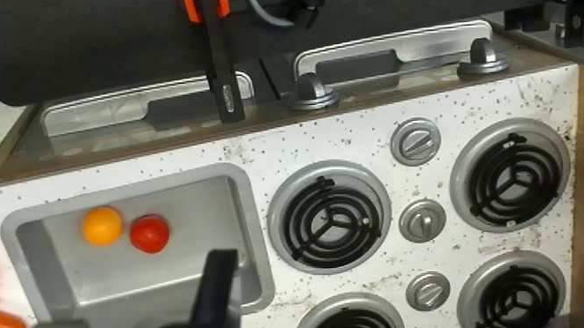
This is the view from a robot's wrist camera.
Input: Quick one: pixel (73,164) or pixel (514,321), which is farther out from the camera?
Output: pixel (514,321)
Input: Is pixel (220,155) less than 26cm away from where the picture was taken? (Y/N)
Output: N
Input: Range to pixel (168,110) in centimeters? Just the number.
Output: 73.1
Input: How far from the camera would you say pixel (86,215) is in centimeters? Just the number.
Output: 67.2
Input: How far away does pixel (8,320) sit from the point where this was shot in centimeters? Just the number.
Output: 66.6
